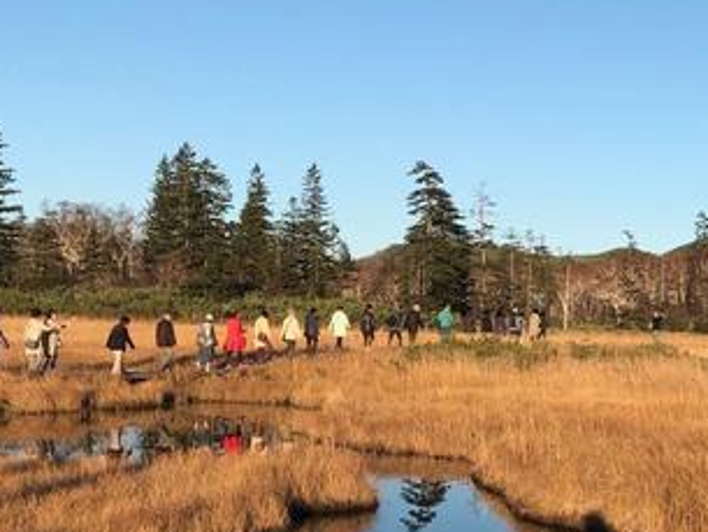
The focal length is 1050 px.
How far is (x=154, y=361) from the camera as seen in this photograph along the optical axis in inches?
1491

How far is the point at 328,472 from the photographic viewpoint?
57.6ft

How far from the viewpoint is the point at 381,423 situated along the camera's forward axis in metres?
24.1

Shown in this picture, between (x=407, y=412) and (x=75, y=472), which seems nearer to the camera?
(x=75, y=472)

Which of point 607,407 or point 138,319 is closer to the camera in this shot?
point 607,407

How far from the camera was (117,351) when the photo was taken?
102ft

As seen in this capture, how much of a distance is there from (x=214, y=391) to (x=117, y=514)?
1712cm

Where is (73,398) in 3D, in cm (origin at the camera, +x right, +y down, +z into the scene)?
(-702, 341, 2772)

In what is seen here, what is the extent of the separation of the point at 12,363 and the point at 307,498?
2018cm

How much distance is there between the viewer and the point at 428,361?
106 ft

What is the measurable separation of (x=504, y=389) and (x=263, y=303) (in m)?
46.4

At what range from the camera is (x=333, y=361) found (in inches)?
1315

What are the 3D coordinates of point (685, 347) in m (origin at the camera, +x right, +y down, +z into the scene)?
(15.14, 3.72, 46.26)

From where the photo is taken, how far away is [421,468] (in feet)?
68.1

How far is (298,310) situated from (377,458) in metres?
46.6

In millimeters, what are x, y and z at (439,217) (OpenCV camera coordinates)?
(6176, -3384, 74475)

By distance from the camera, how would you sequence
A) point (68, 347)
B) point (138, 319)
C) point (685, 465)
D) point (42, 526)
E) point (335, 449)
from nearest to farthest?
1. point (42, 526)
2. point (685, 465)
3. point (335, 449)
4. point (68, 347)
5. point (138, 319)

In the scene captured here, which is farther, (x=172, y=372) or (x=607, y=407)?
(x=172, y=372)

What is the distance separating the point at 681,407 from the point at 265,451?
961cm

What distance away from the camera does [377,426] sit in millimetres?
23998

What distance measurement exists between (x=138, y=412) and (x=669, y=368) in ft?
47.3

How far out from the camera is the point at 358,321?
65.4 metres

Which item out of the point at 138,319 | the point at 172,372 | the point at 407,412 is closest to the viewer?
the point at 407,412
